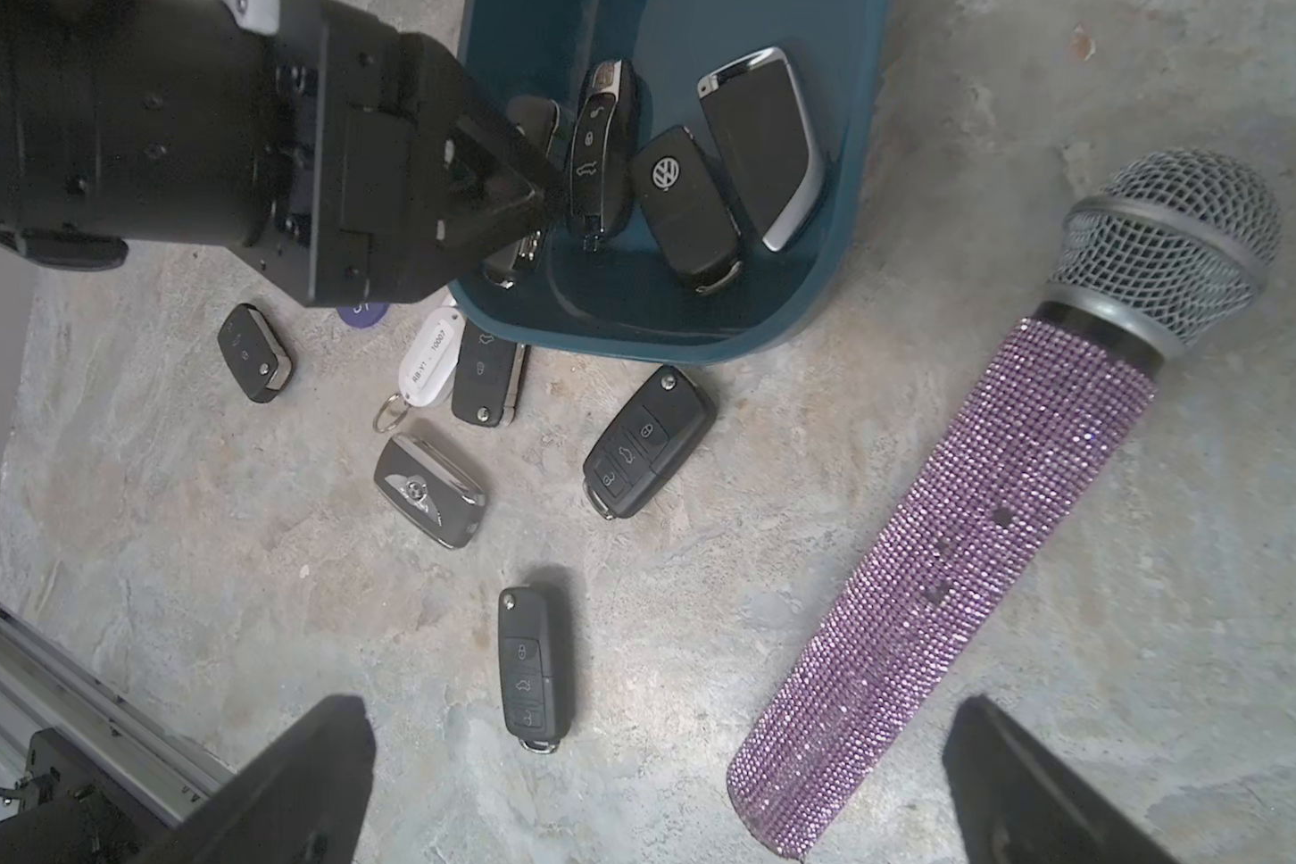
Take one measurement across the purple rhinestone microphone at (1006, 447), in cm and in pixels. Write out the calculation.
Physical span ≈ 23.8 cm
Edges: (728, 791), (1238, 162)
Span in pixels = √((1238 − 728)² + (791 − 162)²) = 810 px
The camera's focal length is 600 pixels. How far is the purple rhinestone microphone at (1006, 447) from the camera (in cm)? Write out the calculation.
Depth = focal length × physical span / span in pixels = 600 × 23.8 / 810 = 17.6 cm
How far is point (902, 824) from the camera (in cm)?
22.0
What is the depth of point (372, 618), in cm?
34.0
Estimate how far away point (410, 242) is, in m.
0.19
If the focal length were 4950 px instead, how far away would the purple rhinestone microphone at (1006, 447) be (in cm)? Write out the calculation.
Depth = focal length × physical span / span in pixels = 4950 × 23.8 / 810 = 145.4 cm
